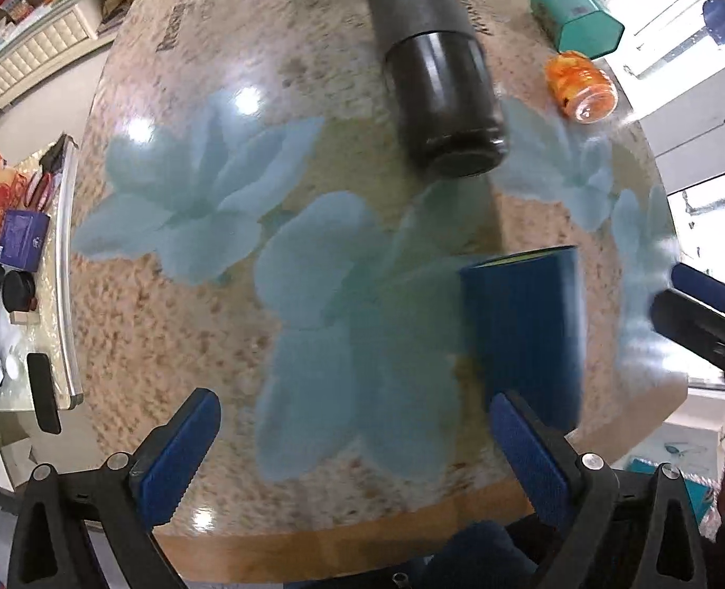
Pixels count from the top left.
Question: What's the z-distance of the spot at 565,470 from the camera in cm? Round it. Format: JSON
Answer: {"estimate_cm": 6}

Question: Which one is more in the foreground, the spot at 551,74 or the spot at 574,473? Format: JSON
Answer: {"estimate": "spot at 574,473"}

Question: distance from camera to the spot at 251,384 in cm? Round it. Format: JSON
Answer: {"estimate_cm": 19}

